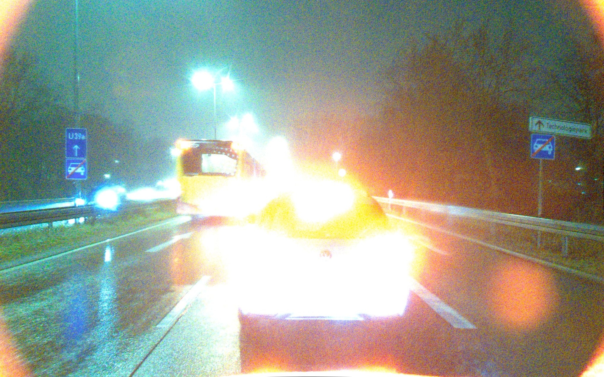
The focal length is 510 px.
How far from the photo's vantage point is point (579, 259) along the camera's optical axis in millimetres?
10400

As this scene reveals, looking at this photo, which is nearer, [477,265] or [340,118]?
[340,118]

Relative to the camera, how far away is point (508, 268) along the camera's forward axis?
31.8 ft

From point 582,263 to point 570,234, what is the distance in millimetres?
991

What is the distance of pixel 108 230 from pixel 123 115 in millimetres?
3499

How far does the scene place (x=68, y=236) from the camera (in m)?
13.9

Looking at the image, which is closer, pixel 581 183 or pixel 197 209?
pixel 197 209

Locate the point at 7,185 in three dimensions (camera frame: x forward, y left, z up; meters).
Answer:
(39.51, 23.28, 0.00)

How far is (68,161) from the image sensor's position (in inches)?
616

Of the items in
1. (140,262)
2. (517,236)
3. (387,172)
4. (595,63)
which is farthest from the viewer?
(387,172)

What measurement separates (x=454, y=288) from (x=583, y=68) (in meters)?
19.2

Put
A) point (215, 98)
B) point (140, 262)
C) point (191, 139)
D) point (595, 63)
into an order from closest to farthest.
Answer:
point (140, 262), point (191, 139), point (595, 63), point (215, 98)

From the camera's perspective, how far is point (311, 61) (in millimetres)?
4700

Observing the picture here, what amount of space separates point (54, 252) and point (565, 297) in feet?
32.8

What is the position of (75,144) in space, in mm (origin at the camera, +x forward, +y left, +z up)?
(15733, 7154, 1210)

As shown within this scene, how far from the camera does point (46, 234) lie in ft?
42.6

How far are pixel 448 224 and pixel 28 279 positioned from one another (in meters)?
15.2

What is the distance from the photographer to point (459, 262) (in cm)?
1034

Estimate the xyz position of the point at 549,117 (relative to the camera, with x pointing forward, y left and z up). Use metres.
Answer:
(13.05, -6.24, 1.66)

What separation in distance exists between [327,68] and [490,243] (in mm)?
10480

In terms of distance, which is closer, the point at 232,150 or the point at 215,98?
the point at 232,150

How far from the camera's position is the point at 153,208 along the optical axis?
25900 mm

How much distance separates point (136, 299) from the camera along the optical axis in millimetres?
6722
